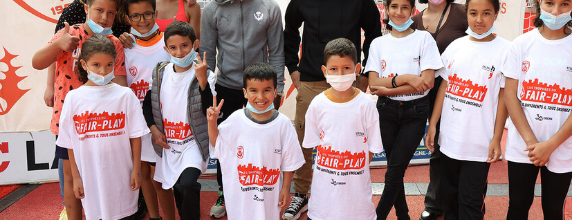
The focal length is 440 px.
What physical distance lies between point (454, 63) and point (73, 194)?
251 centimetres

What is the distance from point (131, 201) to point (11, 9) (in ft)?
8.57

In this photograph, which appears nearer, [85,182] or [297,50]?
[85,182]

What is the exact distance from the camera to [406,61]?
270cm

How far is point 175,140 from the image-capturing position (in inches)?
110

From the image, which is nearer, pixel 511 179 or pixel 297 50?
pixel 511 179

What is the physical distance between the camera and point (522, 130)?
2.36 meters

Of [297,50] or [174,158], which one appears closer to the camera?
[174,158]

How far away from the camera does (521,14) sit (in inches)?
178

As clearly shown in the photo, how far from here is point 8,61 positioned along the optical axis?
427cm

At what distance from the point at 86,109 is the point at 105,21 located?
62cm

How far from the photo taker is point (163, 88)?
279 centimetres

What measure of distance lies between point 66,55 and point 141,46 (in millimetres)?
458

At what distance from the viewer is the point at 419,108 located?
2721mm

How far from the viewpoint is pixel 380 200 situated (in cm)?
288

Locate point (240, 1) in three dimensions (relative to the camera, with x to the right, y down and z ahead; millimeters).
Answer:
(-333, -798, 3198)

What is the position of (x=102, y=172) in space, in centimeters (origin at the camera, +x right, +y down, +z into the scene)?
(-109, 37, 262)

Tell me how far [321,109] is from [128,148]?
121 centimetres

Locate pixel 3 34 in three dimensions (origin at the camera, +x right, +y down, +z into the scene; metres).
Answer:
(-2.66, -0.71, 4.21)

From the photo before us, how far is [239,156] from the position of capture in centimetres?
252

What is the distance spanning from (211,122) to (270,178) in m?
0.46
